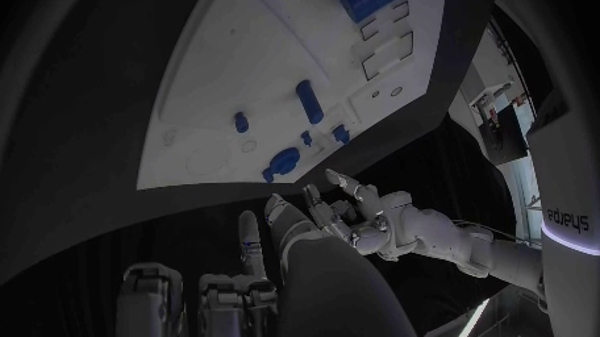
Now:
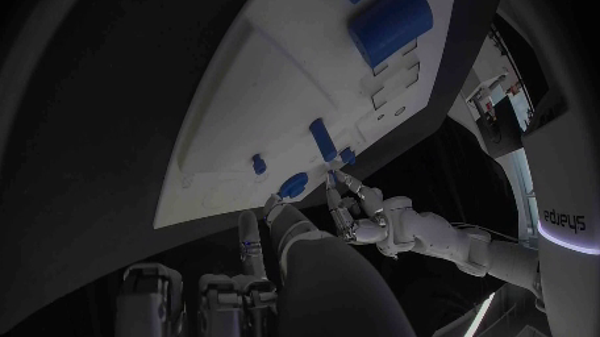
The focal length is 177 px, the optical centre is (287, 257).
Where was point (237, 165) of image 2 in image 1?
[219, 122]
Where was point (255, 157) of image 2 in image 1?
[238, 115]
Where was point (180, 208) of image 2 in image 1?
[164, 169]
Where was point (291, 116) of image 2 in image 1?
[275, 73]
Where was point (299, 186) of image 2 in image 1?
[290, 161]
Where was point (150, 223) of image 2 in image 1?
[134, 182]
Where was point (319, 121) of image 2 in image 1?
[306, 84]
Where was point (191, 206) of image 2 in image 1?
[175, 168]
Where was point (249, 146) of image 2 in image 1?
[231, 102]
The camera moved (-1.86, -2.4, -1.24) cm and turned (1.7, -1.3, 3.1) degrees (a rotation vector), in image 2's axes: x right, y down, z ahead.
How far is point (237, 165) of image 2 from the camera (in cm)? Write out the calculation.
Same point in image 1: (219, 122)
Lens distortion: too large to triangulate
Depth ~ 16.6 cm
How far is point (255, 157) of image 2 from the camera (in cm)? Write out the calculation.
Same point in image 1: (238, 115)
Lens distortion: too large to triangulate
Depth ~ 16.7 cm
